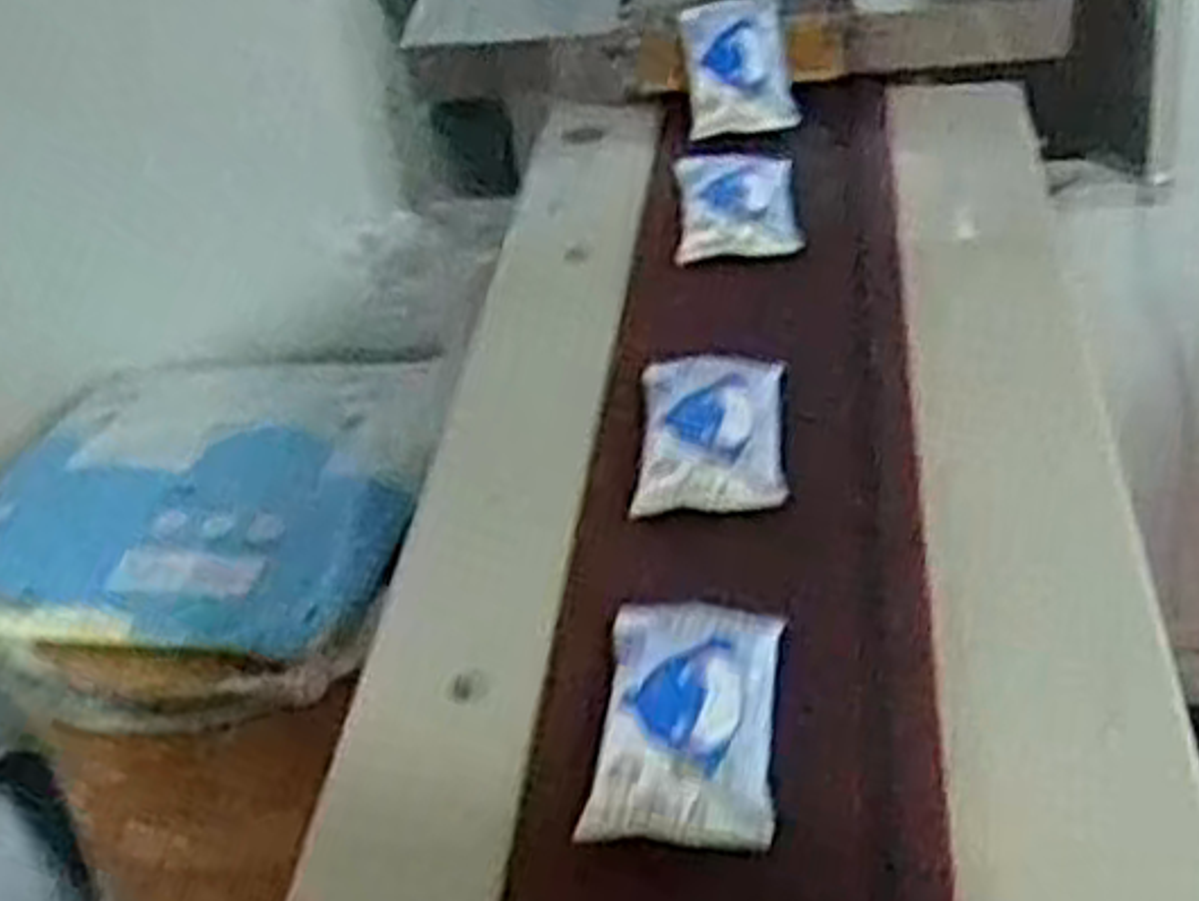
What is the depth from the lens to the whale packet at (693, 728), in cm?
75.3
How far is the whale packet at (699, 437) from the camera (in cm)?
94.3
